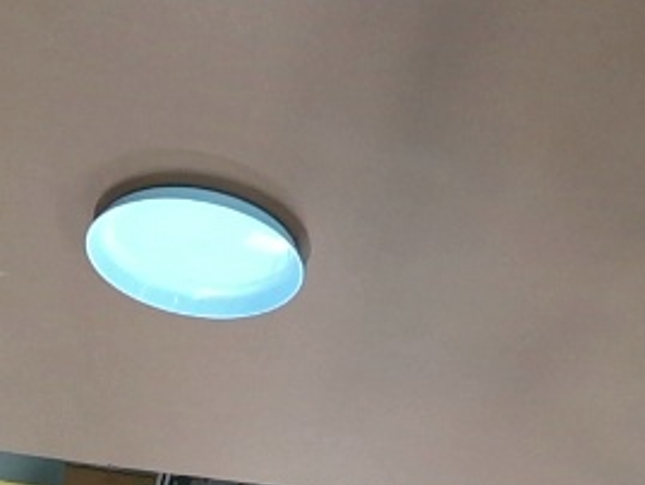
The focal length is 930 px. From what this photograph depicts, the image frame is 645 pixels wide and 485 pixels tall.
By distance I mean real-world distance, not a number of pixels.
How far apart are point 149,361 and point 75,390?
134 millimetres

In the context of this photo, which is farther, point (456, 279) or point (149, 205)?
point (456, 279)

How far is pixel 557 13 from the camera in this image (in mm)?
566

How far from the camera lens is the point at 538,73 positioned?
2.004 ft

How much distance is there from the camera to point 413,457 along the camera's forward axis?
1193 millimetres

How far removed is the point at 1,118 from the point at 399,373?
0.49 meters

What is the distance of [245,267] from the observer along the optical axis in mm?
835

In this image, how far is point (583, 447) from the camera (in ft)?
3.69

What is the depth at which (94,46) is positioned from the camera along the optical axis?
2.073ft

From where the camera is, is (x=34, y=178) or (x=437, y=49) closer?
(x=437, y=49)

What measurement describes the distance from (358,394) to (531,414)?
0.20 m

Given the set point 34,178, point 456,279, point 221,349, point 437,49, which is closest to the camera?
point 437,49

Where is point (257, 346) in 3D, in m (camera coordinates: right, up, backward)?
(-0.066, -0.109, -0.976)

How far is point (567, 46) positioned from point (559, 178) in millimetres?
136

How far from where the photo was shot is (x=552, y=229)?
75.5 cm

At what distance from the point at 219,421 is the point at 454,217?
515 millimetres

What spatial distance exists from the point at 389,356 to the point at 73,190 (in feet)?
1.22

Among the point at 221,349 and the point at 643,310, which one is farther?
the point at 221,349

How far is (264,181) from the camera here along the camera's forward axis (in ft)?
2.42

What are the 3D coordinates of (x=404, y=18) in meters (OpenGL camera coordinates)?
(0.052, 0.141, -0.583)

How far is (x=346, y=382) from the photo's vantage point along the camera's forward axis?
103.1cm

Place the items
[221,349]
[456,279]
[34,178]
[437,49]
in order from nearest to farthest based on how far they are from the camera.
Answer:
[437,49] < [34,178] < [456,279] < [221,349]

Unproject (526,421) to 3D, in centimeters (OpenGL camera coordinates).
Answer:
(23.9, -20.9, -107.1)
